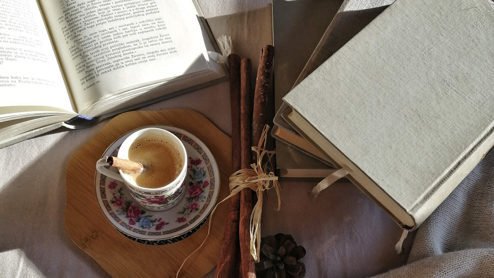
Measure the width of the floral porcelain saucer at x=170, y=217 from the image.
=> Probably around 113 millimetres.
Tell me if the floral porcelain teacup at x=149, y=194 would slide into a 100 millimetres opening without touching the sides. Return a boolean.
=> True
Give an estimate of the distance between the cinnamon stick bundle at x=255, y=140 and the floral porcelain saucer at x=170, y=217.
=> It's about 108 millimetres.
